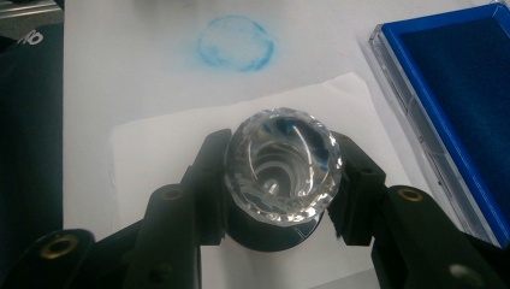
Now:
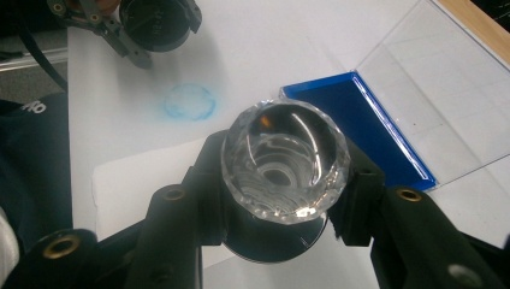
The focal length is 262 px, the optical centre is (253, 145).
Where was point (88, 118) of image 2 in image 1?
[90, 60]
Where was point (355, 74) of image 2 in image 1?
[502, 6]
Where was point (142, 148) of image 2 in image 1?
[165, 109]
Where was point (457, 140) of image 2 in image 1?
out of view
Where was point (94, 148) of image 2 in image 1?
[97, 105]
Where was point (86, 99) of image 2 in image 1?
[88, 31]
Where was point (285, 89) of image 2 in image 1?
[385, 28]
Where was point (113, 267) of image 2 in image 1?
on the gripper
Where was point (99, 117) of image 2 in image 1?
[105, 59]
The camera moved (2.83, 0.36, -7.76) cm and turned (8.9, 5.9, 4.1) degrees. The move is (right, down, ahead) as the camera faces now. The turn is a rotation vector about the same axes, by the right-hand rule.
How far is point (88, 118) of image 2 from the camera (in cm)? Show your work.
Match in image 1: (90, 60)
Lens distortion: small
Corrected for the turn = (90, 60) rotated by (-8.9, -5.9, -4.1) degrees = (52, 112)
Shift in x = 52 - 88 = -36 px
Pixels from centre = 52 - 253 = -201 px
Depth = (focal length · move right - pixels from centre · move ahead) / shift = (262 · 2.83 - (-201) · (-7.76)) / (-36) = (741.46 - 1559.76) / (-36) = -818.3 / (-36) = 22.7 cm
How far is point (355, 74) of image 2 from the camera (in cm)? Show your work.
Match in image 1: (502, 6)
Lens distortion: small
Corrected for the turn = (502, 6) rotated by (-8.9, -5.9, -4.1) degrees = (434, 49)
Shift in x = 434 - 355 = 79 px
Pixels from centre = 434 - 253 = 181 px
Depth = (focal length · move right - pixels from centre · move ahead) / shift = (262 · 2.83 - 181 · (-7.76)) / 79 = (741.46 - (-1404.56)) / 79 = 2146.02 / 79 = 27.2 cm
